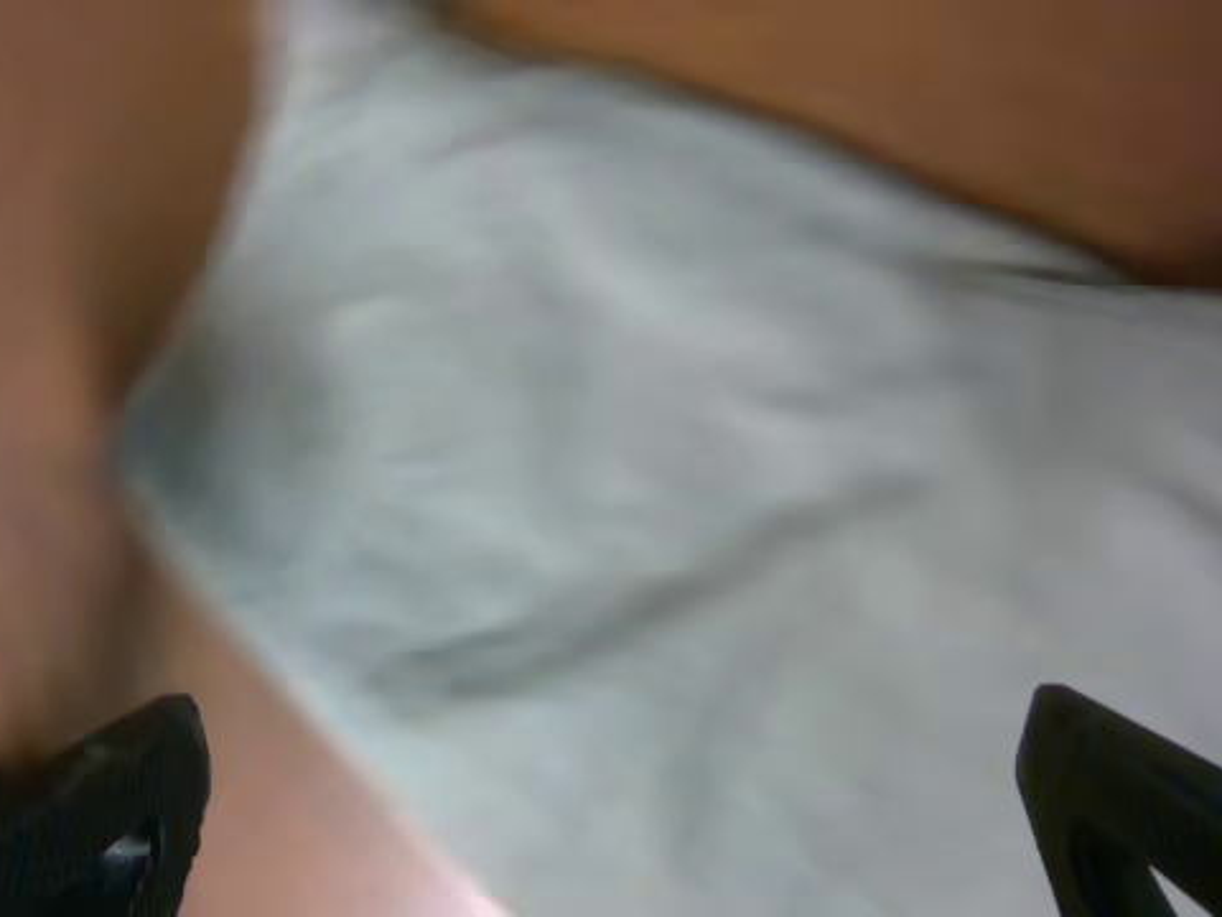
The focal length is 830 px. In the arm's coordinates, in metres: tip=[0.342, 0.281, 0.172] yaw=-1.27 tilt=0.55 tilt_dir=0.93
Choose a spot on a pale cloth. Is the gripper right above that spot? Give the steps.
Pale cloth: pixel (767, 513)
Spot straight below the gripper: (800, 568)
Error right in the image ≈ -0.011 m
Error up in the image ≈ 0.018 m
Image right, in the arm's axes = (cos(yaw), sin(yaw)) = (cos(-1.27), sin(-1.27)) = (0.296, -0.955)
Image up, in the arm's axes = (-sin(yaw), cos(yaw)) = (0.955, 0.296)
Move = error right × image right + error up × image up = -0.011 × (0.296, -0.955) + 0.018 × (0.955, 0.296) = (0.014, 0.016) m
Target = tip + move = (0.342, 0.281) + (0.014, 0.016) = (0.356, 0.297) m
Distance to move = √(0.014² + 0.016²) = 0.021 m
Lined up (within 0.02 m)? 0.021 ≥ 0.02, so no
